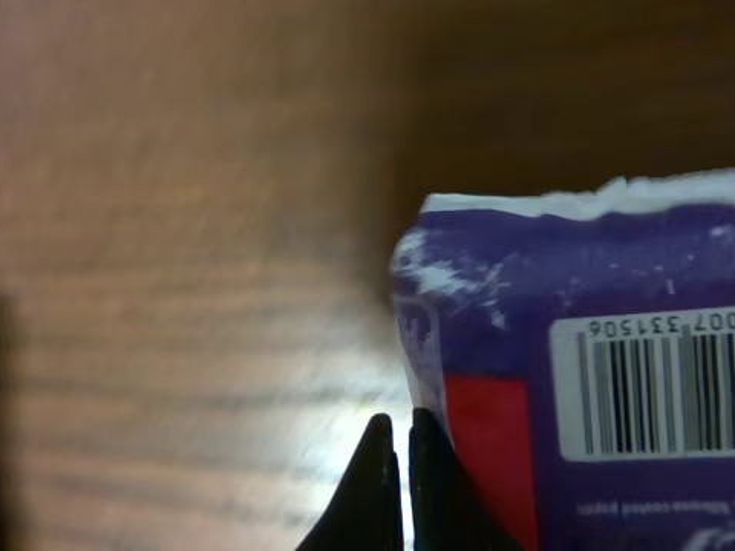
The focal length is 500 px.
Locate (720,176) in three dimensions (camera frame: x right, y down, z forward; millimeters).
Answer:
(78, -22, 106)

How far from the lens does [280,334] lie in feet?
0.43

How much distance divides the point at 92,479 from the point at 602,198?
6.34 inches

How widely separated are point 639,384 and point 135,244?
122mm

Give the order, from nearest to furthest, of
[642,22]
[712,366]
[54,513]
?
[712,366] < [642,22] < [54,513]

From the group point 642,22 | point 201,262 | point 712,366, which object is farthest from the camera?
point 201,262

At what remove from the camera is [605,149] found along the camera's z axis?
109 millimetres

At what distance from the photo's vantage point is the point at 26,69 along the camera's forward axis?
0.427 feet

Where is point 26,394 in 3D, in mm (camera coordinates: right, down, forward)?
(-100, 35, 149)

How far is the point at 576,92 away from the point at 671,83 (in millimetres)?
20

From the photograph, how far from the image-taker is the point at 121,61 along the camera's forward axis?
12.5 cm

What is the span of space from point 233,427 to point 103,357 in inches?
1.64

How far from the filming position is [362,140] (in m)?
0.12

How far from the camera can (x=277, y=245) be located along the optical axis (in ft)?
0.42

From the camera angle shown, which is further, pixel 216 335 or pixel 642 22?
pixel 216 335

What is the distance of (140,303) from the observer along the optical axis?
137 millimetres

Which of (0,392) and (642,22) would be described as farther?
(0,392)

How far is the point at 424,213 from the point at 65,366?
11.1 centimetres

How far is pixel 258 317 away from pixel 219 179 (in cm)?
3.6

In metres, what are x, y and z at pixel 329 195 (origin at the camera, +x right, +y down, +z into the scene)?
(-0.009, -0.020, 0.122)

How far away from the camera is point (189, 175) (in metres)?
0.13

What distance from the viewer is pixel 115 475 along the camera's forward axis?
0.487ft

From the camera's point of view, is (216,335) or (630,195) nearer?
(630,195)
